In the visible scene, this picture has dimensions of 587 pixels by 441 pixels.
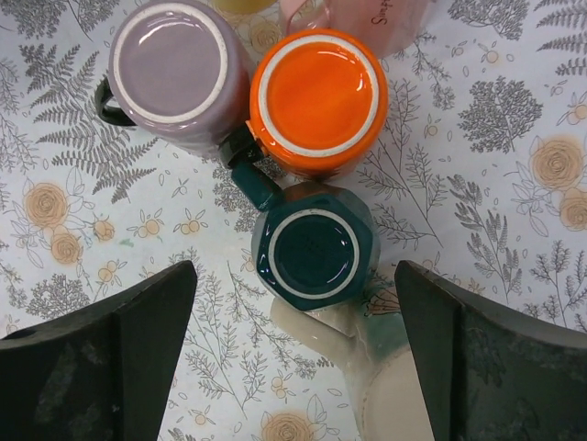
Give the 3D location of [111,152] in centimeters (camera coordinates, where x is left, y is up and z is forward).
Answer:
(15.9, 6.2, 30.5)

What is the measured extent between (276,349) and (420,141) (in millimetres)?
208

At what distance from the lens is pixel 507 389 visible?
7.1 centimetres

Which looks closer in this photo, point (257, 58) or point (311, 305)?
point (311, 305)

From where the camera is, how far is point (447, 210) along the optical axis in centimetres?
28.8

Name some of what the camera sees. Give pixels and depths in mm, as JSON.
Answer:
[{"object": "orange mug", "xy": [317, 97], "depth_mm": 210}, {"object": "upside-down dark teal mug", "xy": [314, 250], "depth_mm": 186}]

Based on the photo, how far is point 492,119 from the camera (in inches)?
11.07

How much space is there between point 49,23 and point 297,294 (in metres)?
0.318

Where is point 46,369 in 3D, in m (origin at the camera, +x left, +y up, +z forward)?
(0.044, -0.026, 0.063)

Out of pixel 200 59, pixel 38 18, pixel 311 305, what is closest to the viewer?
pixel 311 305

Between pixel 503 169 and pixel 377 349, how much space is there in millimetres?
195

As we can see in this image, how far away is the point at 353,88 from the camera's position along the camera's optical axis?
207 millimetres

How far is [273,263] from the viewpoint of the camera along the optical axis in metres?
0.186

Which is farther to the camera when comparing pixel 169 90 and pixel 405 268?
pixel 169 90

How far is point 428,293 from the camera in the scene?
0.113m

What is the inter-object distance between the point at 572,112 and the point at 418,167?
0.125 metres

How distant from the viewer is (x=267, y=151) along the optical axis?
22.3cm

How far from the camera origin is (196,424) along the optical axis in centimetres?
31.3
